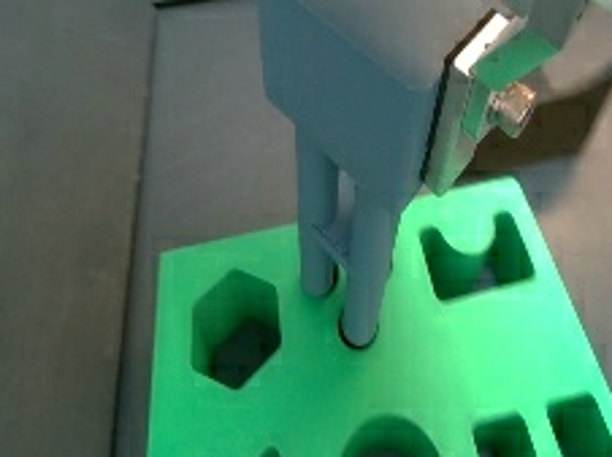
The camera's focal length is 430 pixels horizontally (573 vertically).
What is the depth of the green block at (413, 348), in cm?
23.1
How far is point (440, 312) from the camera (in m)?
0.236
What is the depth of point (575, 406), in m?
0.222
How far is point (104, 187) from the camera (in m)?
0.311
